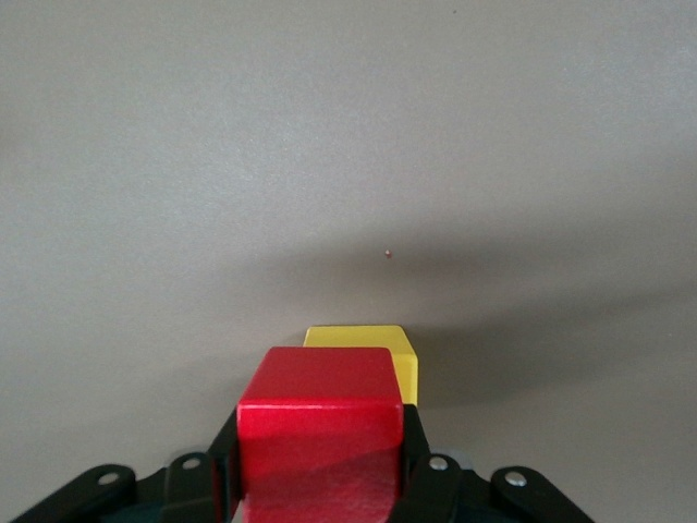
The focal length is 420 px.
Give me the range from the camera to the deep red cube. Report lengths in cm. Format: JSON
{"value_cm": 12.6}
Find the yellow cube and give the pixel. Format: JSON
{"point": [383, 336]}
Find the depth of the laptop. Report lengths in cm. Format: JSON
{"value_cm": null}
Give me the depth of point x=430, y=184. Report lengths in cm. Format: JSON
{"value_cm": 21.3}
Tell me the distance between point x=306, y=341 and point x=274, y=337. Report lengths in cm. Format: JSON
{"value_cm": 2.4}
